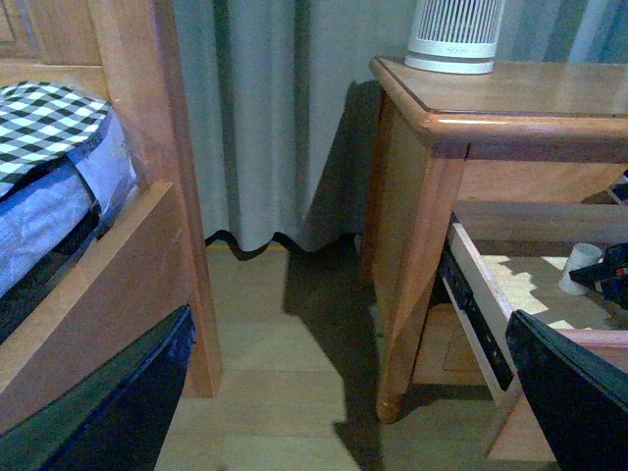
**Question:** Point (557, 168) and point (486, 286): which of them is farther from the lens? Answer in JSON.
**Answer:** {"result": "point (557, 168)"}

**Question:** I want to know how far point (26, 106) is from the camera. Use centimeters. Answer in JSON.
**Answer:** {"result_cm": 34}

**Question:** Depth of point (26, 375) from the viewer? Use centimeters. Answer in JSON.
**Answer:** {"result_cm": 22}

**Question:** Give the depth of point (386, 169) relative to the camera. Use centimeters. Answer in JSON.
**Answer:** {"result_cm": 64}

